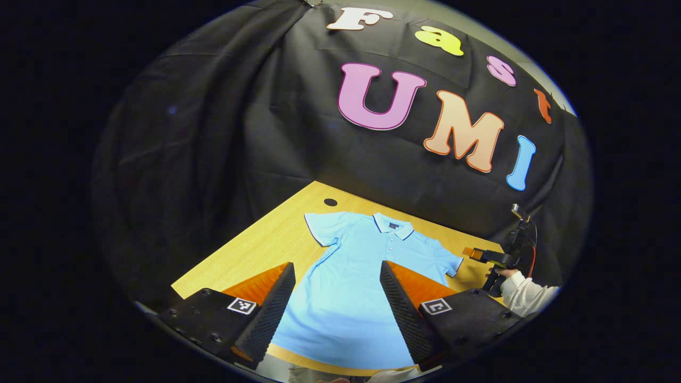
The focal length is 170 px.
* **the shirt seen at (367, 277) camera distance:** 14.4 inches
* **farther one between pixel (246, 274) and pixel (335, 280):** pixel (335, 280)
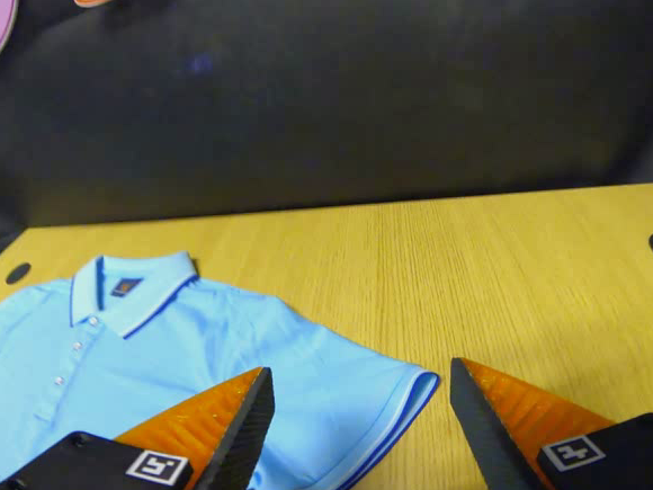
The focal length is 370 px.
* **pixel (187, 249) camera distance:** 15.4 inches
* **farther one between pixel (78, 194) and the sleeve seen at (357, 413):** pixel (78, 194)
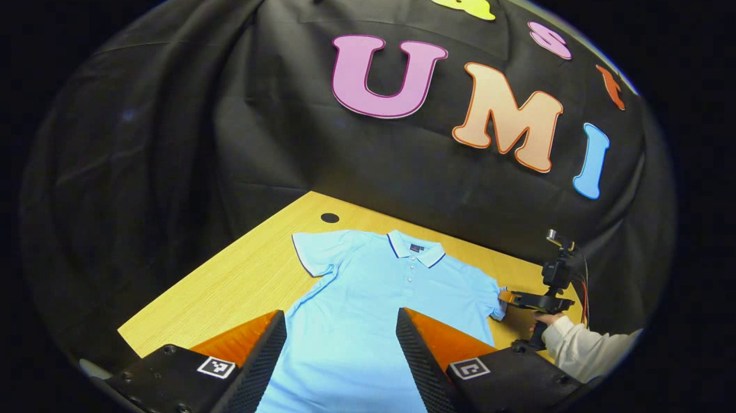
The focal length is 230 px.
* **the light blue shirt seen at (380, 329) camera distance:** 12.7 inches
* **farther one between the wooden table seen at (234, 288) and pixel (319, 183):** pixel (319, 183)
